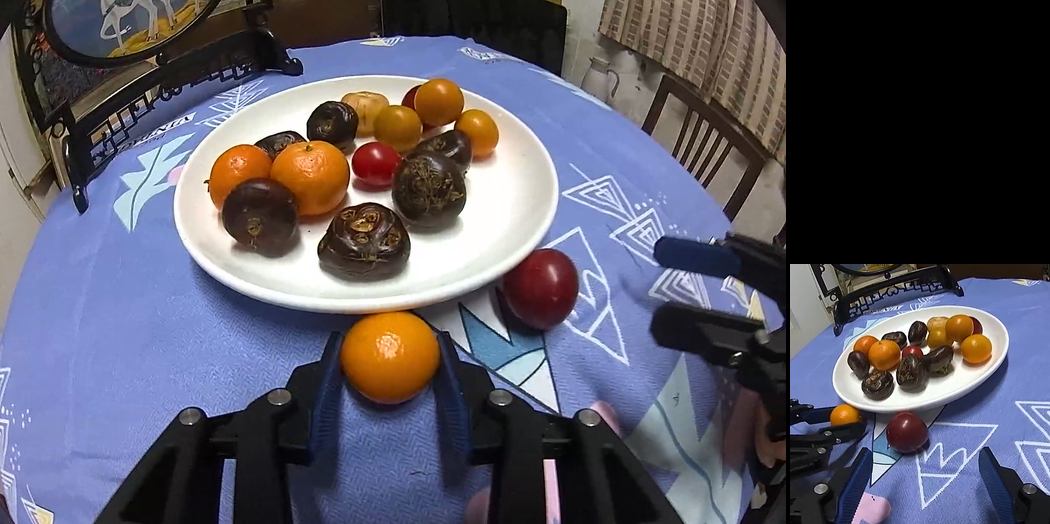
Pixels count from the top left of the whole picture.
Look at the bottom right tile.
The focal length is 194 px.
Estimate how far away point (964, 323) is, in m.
0.229
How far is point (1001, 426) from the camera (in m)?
0.178
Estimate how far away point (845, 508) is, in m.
0.072
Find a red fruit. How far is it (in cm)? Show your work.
Position in the image: (907, 432)
Endpoints: (890, 446), (922, 420)
Size in pixels = sqrt((922 - 890)^2 + (446 - 420)^2) = 41 px
True size: about 3.7 cm
Depth = focal length * true size / size in pixels = 194 * 3.7 / 41 = 17.5 cm
